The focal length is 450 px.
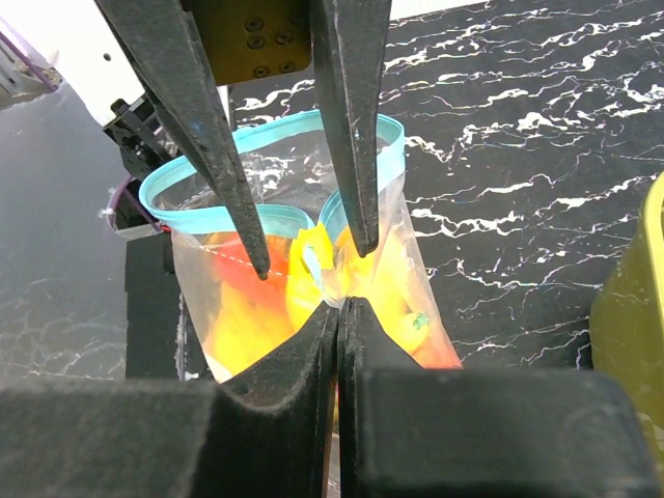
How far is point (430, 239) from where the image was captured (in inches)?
18.15

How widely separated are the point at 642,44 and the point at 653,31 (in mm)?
34

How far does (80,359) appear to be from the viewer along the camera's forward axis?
0.445 meters

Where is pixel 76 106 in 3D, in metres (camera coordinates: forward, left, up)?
(0.653, 0.355, 0.199)

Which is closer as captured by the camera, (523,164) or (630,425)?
(630,425)

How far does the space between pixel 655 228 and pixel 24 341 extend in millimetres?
548

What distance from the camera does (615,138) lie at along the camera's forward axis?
0.498 m

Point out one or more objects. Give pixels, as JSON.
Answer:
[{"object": "zipper", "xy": [283, 219]}]

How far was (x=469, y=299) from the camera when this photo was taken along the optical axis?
42.0cm

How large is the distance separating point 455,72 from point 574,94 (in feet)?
0.499

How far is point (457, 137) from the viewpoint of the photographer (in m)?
0.529

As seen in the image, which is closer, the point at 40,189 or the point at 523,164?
the point at 523,164

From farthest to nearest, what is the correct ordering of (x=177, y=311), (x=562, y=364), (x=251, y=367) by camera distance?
(x=177, y=311) > (x=562, y=364) > (x=251, y=367)

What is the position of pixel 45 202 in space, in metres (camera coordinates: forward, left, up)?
(0.563, 0.343, 0.055)

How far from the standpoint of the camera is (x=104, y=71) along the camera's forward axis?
0.378 meters

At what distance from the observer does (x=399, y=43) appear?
0.636m

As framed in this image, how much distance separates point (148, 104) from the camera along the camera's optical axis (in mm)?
397

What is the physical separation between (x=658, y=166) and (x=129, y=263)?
0.587 m
